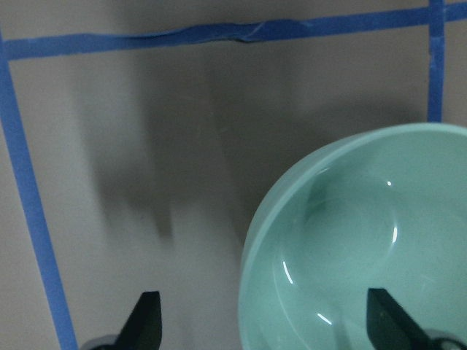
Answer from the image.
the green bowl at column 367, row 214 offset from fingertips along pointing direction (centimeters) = 4.6
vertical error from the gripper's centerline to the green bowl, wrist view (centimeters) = 3.0 up
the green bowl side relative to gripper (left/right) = right
